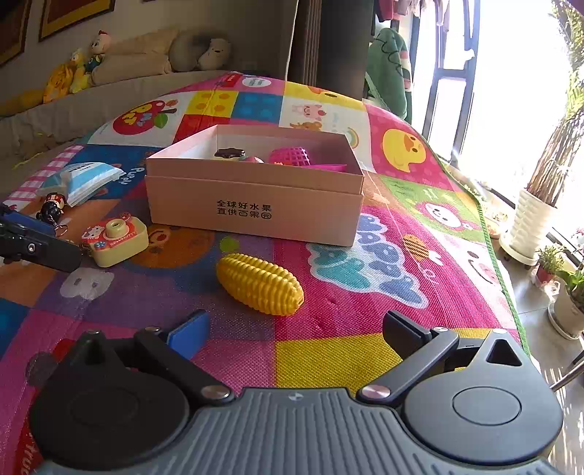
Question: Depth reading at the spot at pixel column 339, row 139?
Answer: 371 mm

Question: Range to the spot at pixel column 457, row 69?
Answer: 2018 mm

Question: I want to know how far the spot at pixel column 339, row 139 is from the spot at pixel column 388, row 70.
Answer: 1269 mm

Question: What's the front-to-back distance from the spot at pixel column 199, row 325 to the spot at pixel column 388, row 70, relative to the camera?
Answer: 1105 mm

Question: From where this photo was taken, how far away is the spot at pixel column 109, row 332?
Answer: 139 mm

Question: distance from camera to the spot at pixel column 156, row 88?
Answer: 1007 mm

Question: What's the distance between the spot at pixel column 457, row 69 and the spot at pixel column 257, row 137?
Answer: 2930 mm

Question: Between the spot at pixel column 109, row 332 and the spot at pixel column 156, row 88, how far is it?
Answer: 1306 mm

